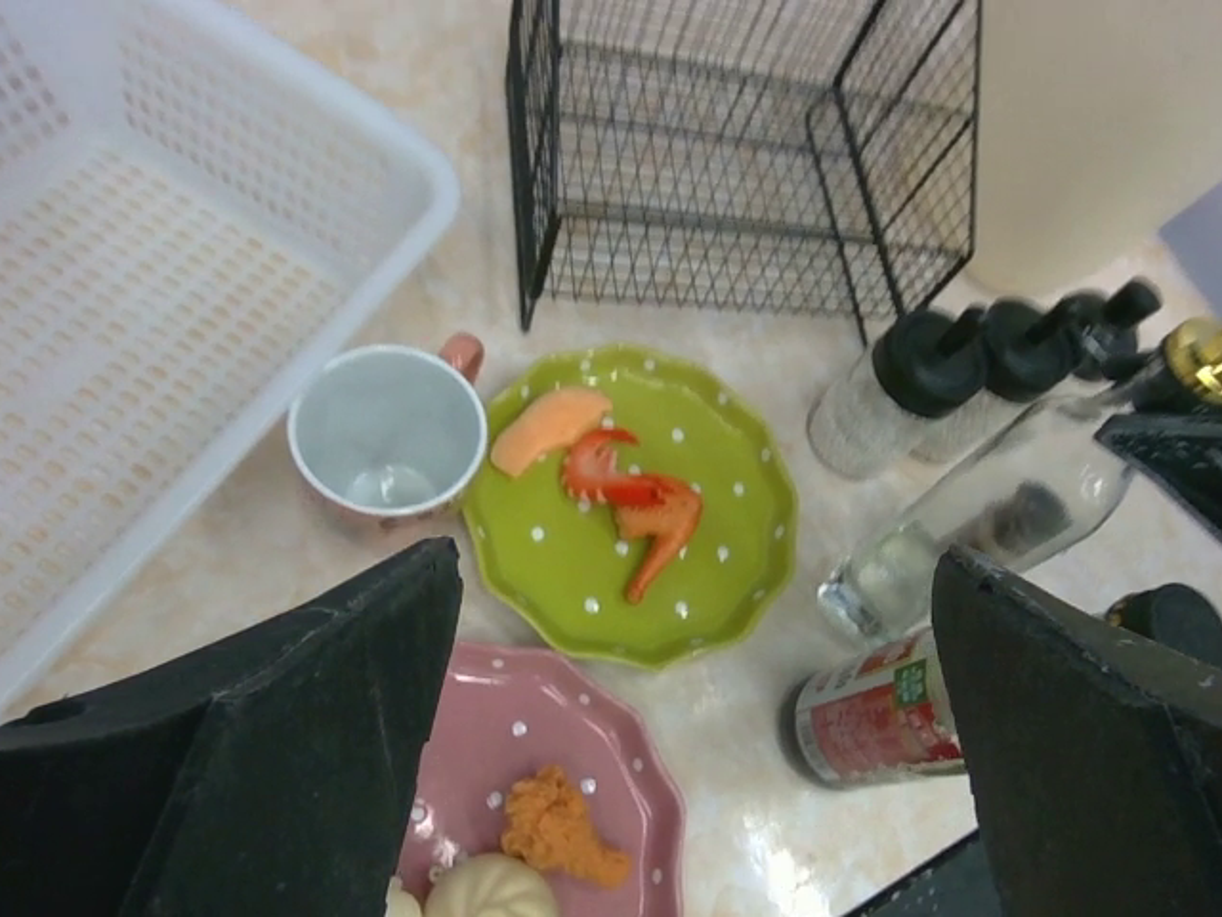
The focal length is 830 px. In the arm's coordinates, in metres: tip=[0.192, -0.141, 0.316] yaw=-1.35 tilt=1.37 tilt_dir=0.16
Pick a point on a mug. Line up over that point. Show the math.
Mug: at (384, 419)
Where the gripper would land: (509, 774)
Gap right in the image ≈ -0.083 m
Gap up in the image ≈ 0.155 m
Image right, in the arm's axes = (cos(yaw), sin(yaw)) = (cos(-1.35), sin(-1.35)) = (0.219, -0.976)
Image up, in the arm's axes = (-sin(yaw), cos(yaw)) = (0.976, 0.219)
Move = gap right × image right + gap up × image up = -0.083 × (0.219, -0.976) + 0.155 × (0.976, 0.219) = (0.133, 0.115) m
Target = tip + move = (0.192, -0.141) + (0.133, 0.115) = (0.325, -0.026) m
Length of the move = √(0.133² + 0.115²) = 0.176 m
Lined up already (within 0.02 m)? 0.176 ≥ 0.02, so no
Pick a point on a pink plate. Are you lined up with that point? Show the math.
Pink plate: at (529, 717)
Where the gripper would land: (509, 774)
Gap right in the image ≈ 0.007 m
Gap up in the image ≈ 0.028 m
Image right, in the arm's axes = (cos(yaw), sin(yaw)) = (cos(-1.35), sin(-1.35)) = (0.219, -0.976)
Image up, in the arm's axes = (-sin(yaw), cos(yaw)) = (0.976, 0.219)
Move = gap right × image right + gap up × image up = 0.007 × (0.219, -0.976) + 0.028 × (0.976, 0.219) = (0.029, -0.001) m
Target = tip + move = (0.192, -0.141) + (0.029, -0.001) = (0.221, -0.142) m
Length of the move = √(0.029² + (-0.001)²) = 0.029 m
Lined up (within 0.02 m)? 0.029 ≥ 0.02, so no
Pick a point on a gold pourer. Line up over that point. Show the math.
Gold pourer: at (1211, 354)
Where the gripper would land: (509, 774)
Gap right in the image ≈ 0.203 m
Gap up in the image ≈ 0.116 m
Image right, in the arm's axes = (cos(yaw), sin(yaw)) = (cos(-1.35), sin(-1.35)) = (0.219, -0.976)
Image up, in the arm's axes = (-sin(yaw), cos(yaw)) = (0.976, 0.219)
Move = gap right × image right + gap up × image up = 0.203 × (0.219, -0.976) + 0.116 × (0.976, 0.219) = (0.158, -0.173) m
Target = tip + move = (0.192, -0.141) + (0.158, -0.173) = (0.350, -0.314) m
Length of the move = √(0.158² + (-0.173)²) = 0.234 m
Lined up already (within 0.02 m)? 0.234 ≥ 0.02, so no
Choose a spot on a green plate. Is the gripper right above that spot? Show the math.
Green plate: at (558, 564)
Where the gripper would land: (509, 774)
Gap right in the image ≈ 0.015 m
Gap up in the image ≈ 0.109 m
Image right, in the arm's axes = (cos(yaw), sin(yaw)) = (cos(-1.35), sin(-1.35)) = (0.219, -0.976)
Image up, in the arm's axes = (-sin(yaw), cos(yaw)) = (0.976, 0.219)
Move = gap right × image right + gap up × image up = 0.015 × (0.219, -0.976) + 0.109 × (0.976, 0.219) = (0.110, 0.009) m
Target = tip + move = (0.192, -0.141) + (0.110, 0.009) = (0.302, -0.132) m
Length of the move = √(0.110² + 0.009²) = 0.110 m
Lined up (within 0.02 m)? 0.110 ≥ 0.02, so no
